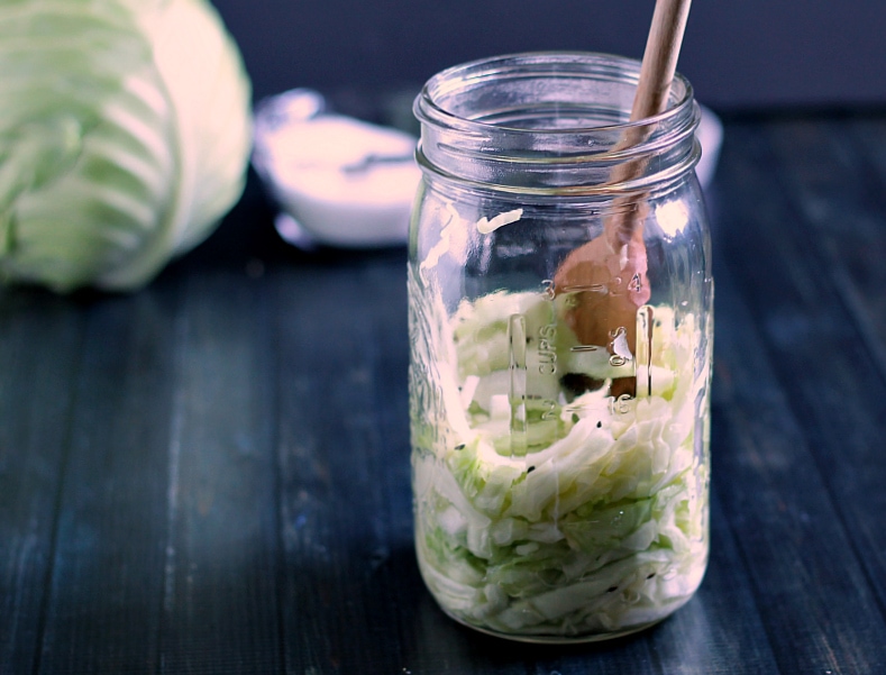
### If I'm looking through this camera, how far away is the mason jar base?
About 0.519 metres.

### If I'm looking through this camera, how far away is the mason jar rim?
About 0.531 metres.

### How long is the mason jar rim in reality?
About 0.087 metres.

